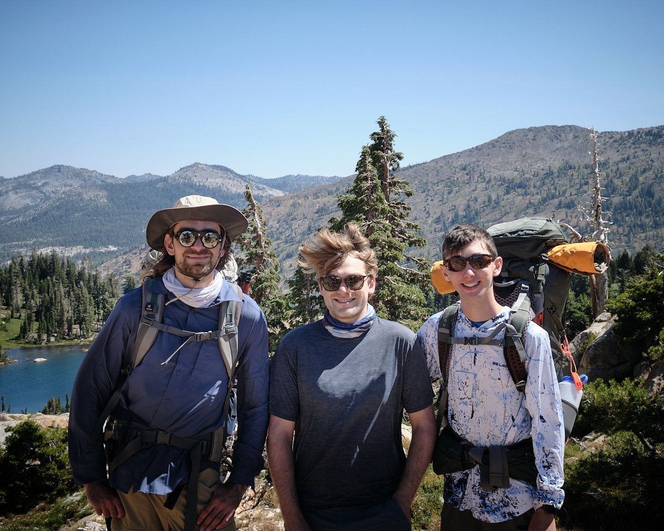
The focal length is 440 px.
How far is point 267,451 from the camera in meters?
3.02

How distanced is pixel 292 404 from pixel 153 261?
3451 millimetres

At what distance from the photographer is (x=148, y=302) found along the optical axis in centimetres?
321

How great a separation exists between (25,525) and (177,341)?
18.7 metres

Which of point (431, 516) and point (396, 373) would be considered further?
point (431, 516)

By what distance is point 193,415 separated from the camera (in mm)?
3201

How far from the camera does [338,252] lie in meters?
3.34

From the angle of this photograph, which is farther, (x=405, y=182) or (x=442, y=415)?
(x=405, y=182)

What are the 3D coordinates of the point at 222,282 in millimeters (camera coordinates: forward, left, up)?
(3469, 856, -136)

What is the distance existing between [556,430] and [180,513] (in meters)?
2.63

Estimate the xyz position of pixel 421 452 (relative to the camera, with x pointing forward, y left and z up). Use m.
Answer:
(3.21, -0.65, -1.36)

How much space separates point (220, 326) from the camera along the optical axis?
3277 mm

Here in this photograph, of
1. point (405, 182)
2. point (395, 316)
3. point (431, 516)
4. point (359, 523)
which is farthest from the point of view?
point (405, 182)

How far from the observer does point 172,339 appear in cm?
321

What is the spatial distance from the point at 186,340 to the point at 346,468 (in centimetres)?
143

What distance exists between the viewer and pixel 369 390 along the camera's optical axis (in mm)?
3070

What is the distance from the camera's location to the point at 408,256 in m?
19.6

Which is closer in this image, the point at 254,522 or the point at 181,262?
the point at 181,262

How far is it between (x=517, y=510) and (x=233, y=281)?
384cm

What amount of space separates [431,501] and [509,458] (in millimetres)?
5146

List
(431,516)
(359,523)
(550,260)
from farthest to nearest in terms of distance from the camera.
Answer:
1. (431,516)
2. (550,260)
3. (359,523)

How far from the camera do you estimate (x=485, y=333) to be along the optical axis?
312cm

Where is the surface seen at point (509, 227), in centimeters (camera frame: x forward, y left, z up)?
(454, -182, 39)
